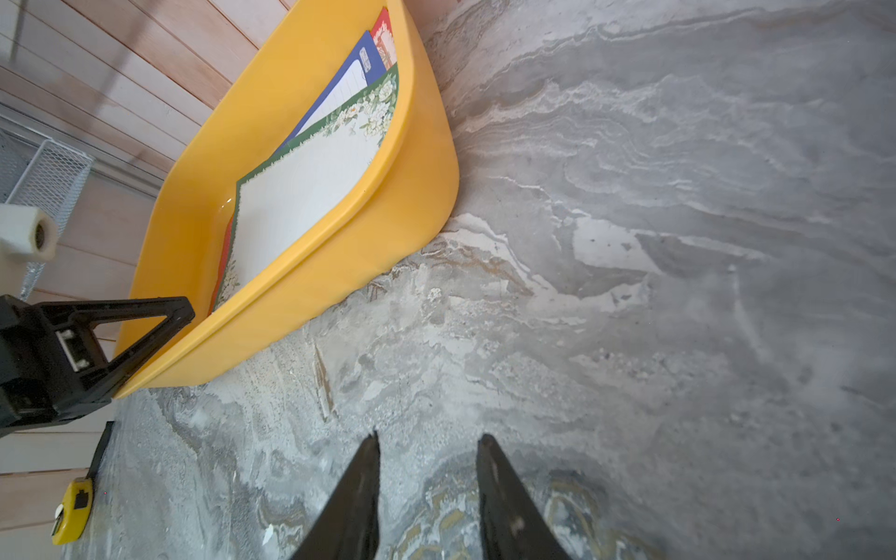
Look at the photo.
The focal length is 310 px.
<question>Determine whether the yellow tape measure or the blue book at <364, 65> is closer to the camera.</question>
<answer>blue book</answer>
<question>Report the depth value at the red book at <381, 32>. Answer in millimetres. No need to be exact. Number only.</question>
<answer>257</answer>
